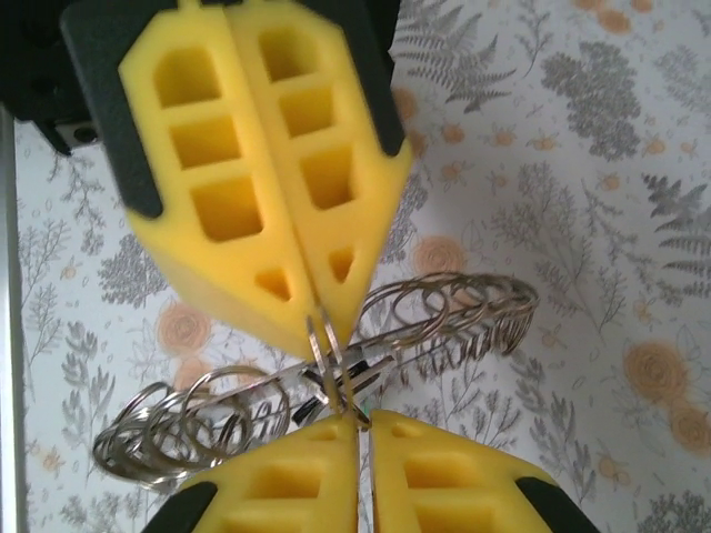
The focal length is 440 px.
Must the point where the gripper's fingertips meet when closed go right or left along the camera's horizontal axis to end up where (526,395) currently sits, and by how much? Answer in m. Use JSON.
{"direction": "right", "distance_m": 0.116}

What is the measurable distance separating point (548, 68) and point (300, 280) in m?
0.42

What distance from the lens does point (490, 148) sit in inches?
14.50

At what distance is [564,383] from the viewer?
1.001 ft

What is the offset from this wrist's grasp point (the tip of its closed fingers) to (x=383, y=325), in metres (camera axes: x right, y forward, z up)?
(0.017, 0.223, -0.008)

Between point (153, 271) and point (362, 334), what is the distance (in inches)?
6.49

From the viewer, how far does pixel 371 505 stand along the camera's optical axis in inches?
10.91

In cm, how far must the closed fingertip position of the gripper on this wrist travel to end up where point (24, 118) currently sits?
10.9

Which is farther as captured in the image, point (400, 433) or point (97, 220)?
point (97, 220)

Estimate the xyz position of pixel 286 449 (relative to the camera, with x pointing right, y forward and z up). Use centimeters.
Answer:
(-1.2, 7.3, -3.1)

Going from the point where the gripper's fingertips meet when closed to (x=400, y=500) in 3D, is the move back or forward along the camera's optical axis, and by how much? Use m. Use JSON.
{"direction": "back", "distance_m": 0.034}

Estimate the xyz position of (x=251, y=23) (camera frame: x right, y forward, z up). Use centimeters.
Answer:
(-1.9, 7.5, 4.2)

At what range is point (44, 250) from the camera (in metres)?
0.33

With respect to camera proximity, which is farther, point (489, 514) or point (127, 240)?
point (127, 240)

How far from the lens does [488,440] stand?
0.29 m

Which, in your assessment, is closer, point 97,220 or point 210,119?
point 210,119

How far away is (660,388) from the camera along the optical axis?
0.30 m

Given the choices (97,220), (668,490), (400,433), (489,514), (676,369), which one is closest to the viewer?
(489,514)

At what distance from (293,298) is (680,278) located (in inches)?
14.46

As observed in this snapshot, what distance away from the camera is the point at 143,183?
6.9 cm

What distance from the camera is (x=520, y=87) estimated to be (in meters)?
0.39

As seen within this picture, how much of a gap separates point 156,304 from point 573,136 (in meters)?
0.37

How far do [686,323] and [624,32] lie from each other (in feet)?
0.93

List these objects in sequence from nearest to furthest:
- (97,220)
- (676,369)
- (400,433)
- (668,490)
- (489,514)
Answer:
(489,514) → (400,433) → (668,490) → (676,369) → (97,220)

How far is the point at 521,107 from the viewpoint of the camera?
38.3cm

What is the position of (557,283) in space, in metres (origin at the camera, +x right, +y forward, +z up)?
(0.151, 0.329, -0.013)

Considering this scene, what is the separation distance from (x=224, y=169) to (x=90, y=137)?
7.8 centimetres
